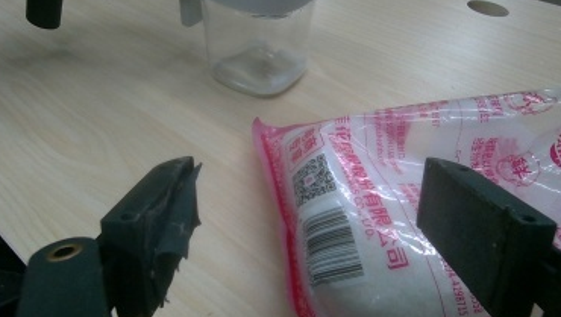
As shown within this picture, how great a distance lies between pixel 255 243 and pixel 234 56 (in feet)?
0.466

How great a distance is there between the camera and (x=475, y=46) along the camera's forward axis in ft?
1.136

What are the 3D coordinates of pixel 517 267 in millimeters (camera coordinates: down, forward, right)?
(23, 69, 49)

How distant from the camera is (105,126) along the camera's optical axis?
0.233 meters

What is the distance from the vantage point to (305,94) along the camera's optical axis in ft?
0.890

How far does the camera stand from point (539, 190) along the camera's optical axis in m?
0.155

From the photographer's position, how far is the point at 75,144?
22.0cm

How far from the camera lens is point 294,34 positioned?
24.3 centimetres

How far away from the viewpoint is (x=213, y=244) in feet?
0.583

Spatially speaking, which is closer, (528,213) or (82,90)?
(528,213)

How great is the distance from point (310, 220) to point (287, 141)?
2.14 inches

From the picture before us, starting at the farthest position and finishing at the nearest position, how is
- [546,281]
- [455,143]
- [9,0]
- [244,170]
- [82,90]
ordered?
[9,0] > [82,90] > [244,170] > [455,143] > [546,281]

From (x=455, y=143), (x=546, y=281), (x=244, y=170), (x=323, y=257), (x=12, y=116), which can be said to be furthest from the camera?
(x=12, y=116)

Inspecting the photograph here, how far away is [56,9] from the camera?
11.03 inches

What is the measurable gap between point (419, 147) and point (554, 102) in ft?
0.237

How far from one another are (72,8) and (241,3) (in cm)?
25.7

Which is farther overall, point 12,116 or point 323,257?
point 12,116

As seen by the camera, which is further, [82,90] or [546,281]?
[82,90]

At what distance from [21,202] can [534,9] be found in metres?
0.570

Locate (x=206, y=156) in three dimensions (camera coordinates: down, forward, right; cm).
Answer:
(-0.1, 21.9, -4.9)

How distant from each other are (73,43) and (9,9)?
0.110 meters

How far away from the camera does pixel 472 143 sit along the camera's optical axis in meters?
0.164

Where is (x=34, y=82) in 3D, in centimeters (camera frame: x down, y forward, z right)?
(-6.2, 26.2, -20.0)
